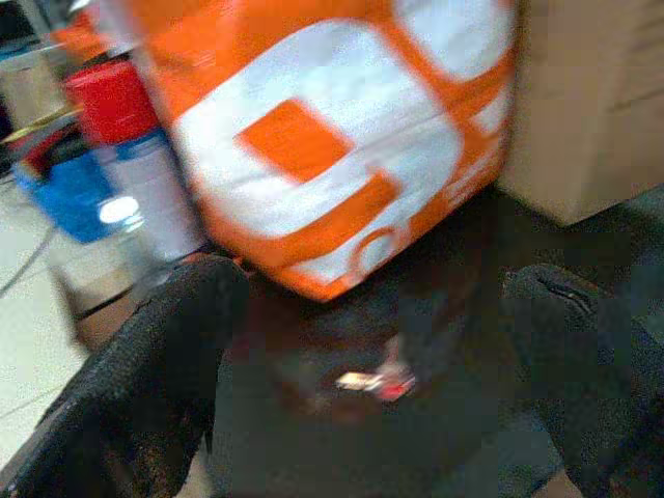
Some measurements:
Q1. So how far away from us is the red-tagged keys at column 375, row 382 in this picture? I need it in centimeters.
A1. Approx. 33.0 centimeters.

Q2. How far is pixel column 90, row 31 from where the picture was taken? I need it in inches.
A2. Approx. 14.5 inches.

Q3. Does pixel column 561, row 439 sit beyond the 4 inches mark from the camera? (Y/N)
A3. N.

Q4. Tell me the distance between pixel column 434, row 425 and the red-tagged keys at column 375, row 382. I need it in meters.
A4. Approx. 0.054 meters.

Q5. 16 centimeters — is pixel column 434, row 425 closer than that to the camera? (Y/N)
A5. N.

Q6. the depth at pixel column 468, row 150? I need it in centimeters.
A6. Approx. 38.8 centimeters.

